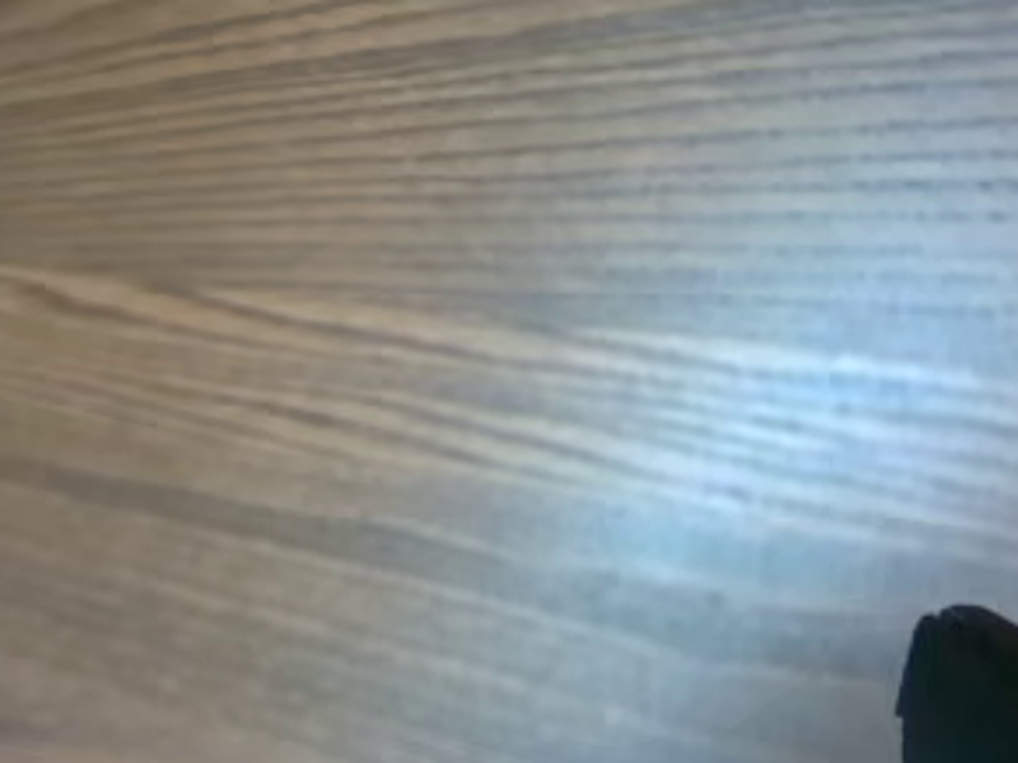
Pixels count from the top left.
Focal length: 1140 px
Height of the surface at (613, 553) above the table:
0.0 cm.
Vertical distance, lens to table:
35.4 cm.
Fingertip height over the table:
26.1 cm.
